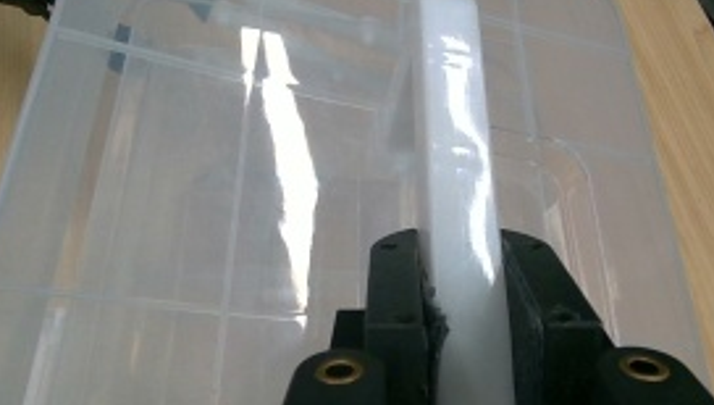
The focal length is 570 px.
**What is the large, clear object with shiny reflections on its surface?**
It is a see-through plastic storage container.

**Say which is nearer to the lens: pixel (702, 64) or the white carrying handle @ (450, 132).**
the white carrying handle @ (450, 132)

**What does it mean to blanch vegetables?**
Boil briefly, then chill quickly

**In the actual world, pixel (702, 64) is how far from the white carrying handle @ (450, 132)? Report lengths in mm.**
464 mm

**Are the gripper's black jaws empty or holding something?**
Holding something

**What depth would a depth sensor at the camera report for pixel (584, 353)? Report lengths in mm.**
72 mm

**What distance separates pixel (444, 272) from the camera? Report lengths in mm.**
91 mm

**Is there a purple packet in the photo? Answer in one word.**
No

